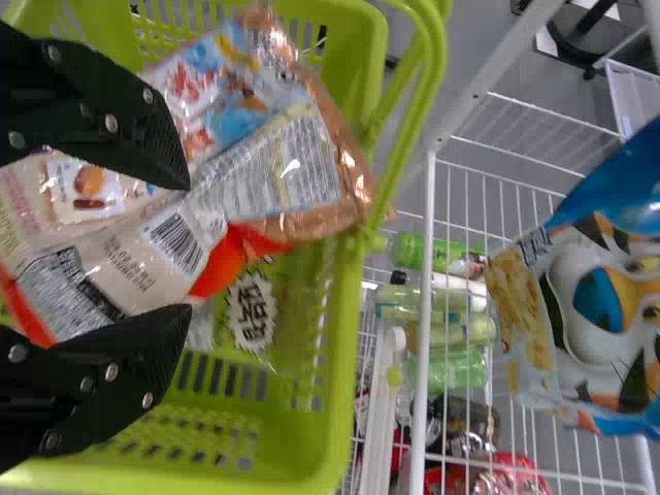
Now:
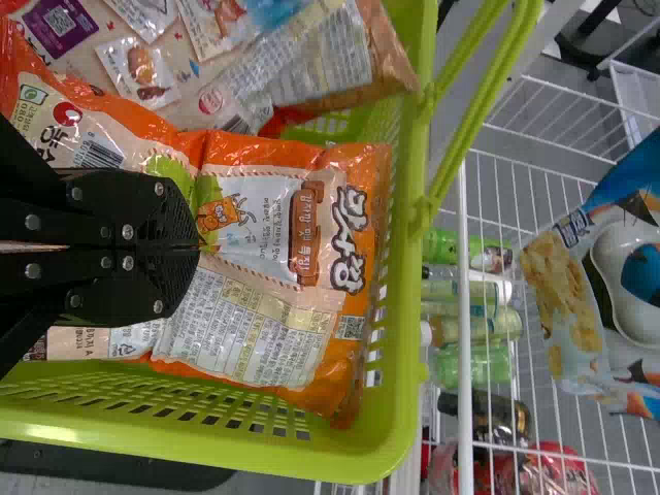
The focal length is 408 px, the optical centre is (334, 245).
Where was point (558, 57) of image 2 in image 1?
[555, 55]
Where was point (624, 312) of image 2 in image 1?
[573, 333]
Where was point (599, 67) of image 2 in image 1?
[595, 66]
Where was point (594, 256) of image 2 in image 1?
[550, 276]
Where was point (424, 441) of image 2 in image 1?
[395, 444]
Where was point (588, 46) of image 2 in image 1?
[585, 44]
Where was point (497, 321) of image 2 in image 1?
[472, 328]
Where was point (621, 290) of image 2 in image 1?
[572, 311]
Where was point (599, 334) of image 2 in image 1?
[551, 353]
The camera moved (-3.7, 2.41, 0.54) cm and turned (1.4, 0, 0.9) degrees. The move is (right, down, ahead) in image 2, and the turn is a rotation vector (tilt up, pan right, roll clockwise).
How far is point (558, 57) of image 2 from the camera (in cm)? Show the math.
In image 1: (555, 55)
Lens distortion: small
Corrected for the turn = (555, 55) rotated by (-1.4, 0, -0.9) degrees = (550, 64)
Shift in x = 550 − 558 = -8 px, too small to triangulate
Depth by eye ≈ 183.4 cm
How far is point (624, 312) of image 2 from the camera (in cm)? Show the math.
In image 1: (573, 333)
Lens distortion: small
Corrected for the turn = (573, 333) rotated by (-1.4, 0, -0.9) degrees = (576, 340)
Shift in x = 576 − 624 = -48 px
Pixels from centre = 576 − 334 = 242 px
Depth = (focal length × move right − pixels from centre × move ahead) ÷ shift = (408 × (-3.7) − 242 × 0.54) ÷ (-48) = (-1509.6 − 130.68) ÷ (-48) = -1640.28 ÷ (-48) = 34.2 cm
